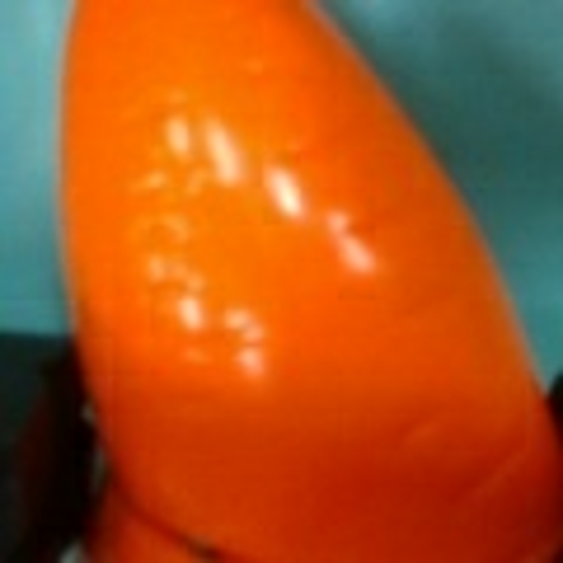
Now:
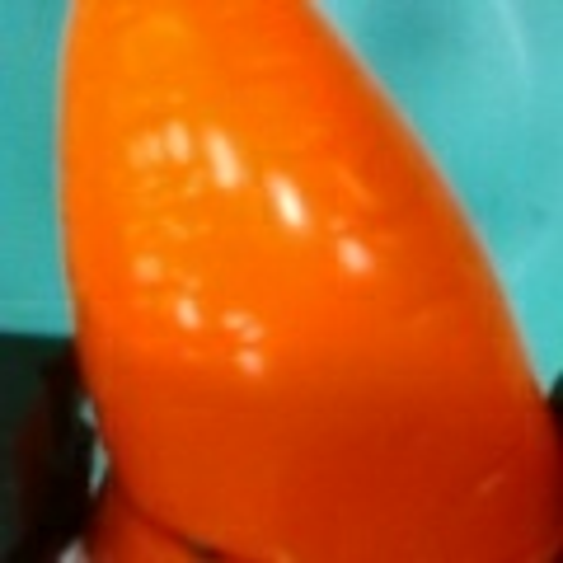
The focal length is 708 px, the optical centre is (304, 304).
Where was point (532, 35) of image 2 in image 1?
out of view
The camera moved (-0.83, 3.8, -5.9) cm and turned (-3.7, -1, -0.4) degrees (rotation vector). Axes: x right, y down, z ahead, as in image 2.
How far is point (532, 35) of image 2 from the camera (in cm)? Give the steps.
Same point in image 1: out of view, so can't triangulate
Depth ≈ 13.5 cm
